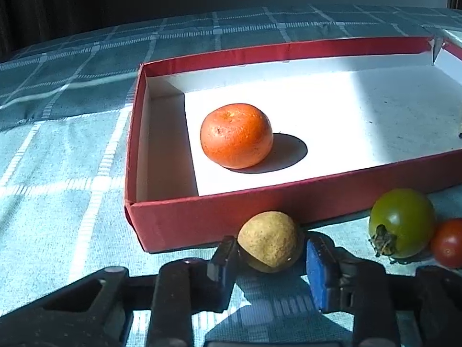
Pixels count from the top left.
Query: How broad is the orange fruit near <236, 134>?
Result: 1.7 inches.
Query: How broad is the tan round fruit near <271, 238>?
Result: 1.0 inches.
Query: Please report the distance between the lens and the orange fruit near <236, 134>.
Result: 8.1 inches.
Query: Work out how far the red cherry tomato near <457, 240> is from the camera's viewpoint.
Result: 5.9 inches.
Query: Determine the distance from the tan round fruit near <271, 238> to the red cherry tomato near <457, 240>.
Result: 3.5 inches.
